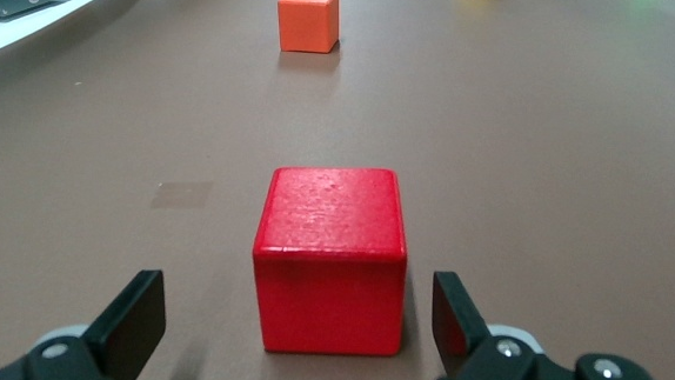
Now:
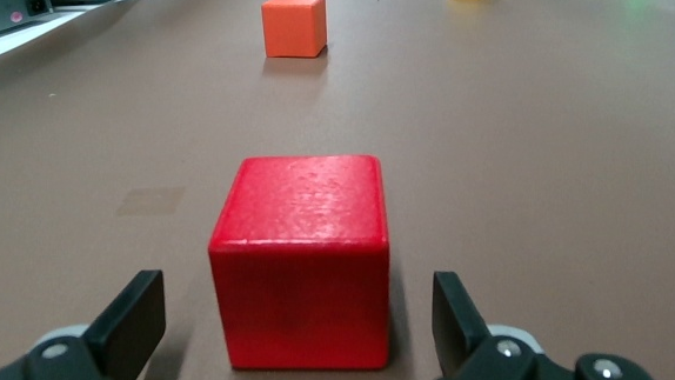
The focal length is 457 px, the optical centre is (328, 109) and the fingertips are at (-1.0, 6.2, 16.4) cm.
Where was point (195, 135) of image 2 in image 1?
[218, 131]
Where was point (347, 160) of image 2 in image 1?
[368, 173]
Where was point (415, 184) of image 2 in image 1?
[423, 187]
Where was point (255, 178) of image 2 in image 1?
[287, 188]
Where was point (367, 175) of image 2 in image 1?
[386, 189]
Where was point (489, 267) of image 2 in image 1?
[488, 268]
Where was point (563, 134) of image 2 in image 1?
[562, 140]
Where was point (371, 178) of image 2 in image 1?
[389, 191]
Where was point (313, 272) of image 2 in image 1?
[340, 276]
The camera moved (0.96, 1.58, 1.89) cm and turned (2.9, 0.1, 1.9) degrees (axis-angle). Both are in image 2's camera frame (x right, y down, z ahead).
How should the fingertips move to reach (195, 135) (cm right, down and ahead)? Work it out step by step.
Match in image 1: (218, 131)
Lens distortion: small
Without the rotation = (218, 131) rotated by (-2.9, -0.1, -1.9) degrees = (218, 158)
Disparity in x = 218 − 195 = 23 px
Pixels from centre = 218 − 328 = -110 px
Depth = (focal length × move right − pixels from centre × move ahead) / disparity = (457 × 0.96 − (-110) × 1.89) / 23 = (438.72 − (-207.9)) / 23 = 646.62 / 23 = 28.1 cm
Right of the camera = (x − centre x) × depth / focal length = (195 − 328) × 28.1 / 457 = -8.2 cm
Down from the camera = (y − centre y) × depth / focal length = (135 − 109) × 28.1 / 457 = 1.6 cm
Offset = (right, down, depth) − fingertips = (-8.2, 1.6, 28.1) − (-1.0, 6.2, 16.4) = (-7.2, -4.6, 11.7) cm
Between the fingers? no
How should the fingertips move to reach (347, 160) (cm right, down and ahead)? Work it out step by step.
Match in image 1: (368, 173)
Lens distortion: small
Without the rotation = (368, 173) rotated by (-2.9, -0.1, -1.9) degrees = (370, 195)
Disparity in y = 195 − 160 = 35 px
Pixels from centre = 195 − 109 = 86 px
Depth = (focal length × move down − pixels from centre × move ahead) / disparity = (457 × 1.58 − 86 × 1.89) / 35 = (722.06 − 162.54) / 35 = 559.52 / 35 = 16.0 cm
Right of the camera = (x − centre x) × depth / focal length = (347 − 328) × 16.0 / 457 = 0.7 cm
Down from the camera = (y − centre y) × depth / focal length = (160 − 109) × 16.0 / 457 = 1.8 cm
Offset = (right, down, depth) − fingertips = (0.7, 1.8, 16.0) − (-1.0, 6.2, 16.4) = (1.7, -4.4, -0.4) cm
Between the fingers? no
